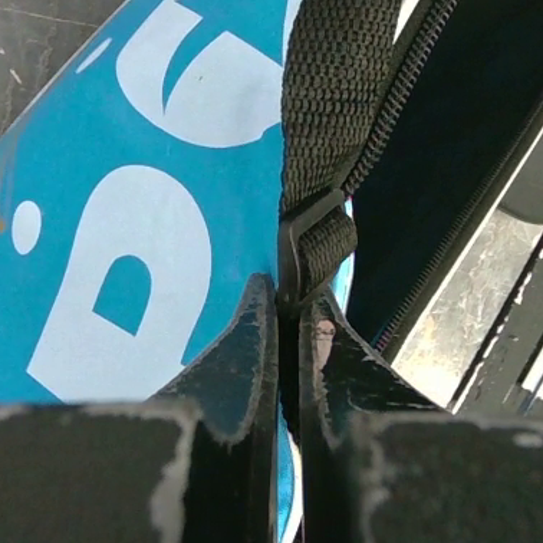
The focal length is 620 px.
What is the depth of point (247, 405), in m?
0.073
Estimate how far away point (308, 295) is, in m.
0.121
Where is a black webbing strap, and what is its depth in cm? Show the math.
Location: (342, 35)
Endpoints: (285, 69), (385, 87)
Apparent size = √((385 − 285)² + (87 − 69)²) = 102 px
Real size ≈ 2.2 cm
Distance from the camera = focal length × real size / apparent size = 620 × 2.2 / 102 = 13.4 cm
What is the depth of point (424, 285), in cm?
18.5
